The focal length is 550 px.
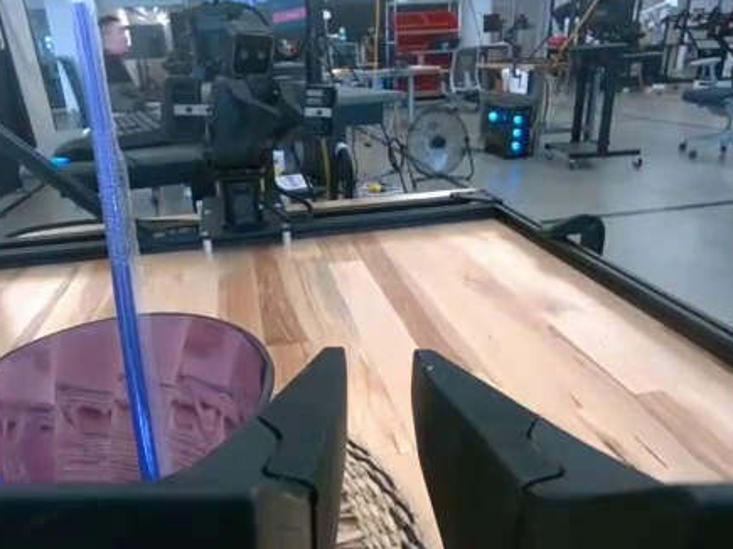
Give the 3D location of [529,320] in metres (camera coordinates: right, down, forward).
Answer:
(0.151, 0.043, 0.518)

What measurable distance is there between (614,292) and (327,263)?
32.2cm

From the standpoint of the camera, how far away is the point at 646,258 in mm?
2978

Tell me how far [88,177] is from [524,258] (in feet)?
2.714

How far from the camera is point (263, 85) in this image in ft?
1.879

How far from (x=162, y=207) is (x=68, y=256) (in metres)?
0.400

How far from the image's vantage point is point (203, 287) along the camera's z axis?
2.053ft

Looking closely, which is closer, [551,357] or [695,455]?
[695,455]

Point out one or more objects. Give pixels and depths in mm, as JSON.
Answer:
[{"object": "cup", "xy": [41, 406], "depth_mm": 172}]

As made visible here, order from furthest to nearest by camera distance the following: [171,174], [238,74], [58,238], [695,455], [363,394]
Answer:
[171,174], [58,238], [238,74], [363,394], [695,455]

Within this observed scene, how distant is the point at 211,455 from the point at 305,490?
0.042 ft

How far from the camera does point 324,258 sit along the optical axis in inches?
27.44

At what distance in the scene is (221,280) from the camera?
641mm

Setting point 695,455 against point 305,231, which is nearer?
point 695,455

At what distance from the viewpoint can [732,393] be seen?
1.313 feet

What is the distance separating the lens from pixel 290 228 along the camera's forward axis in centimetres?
76.9

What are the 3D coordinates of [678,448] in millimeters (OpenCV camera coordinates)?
(189, 106, 343)

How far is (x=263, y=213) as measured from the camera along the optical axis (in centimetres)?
77.0
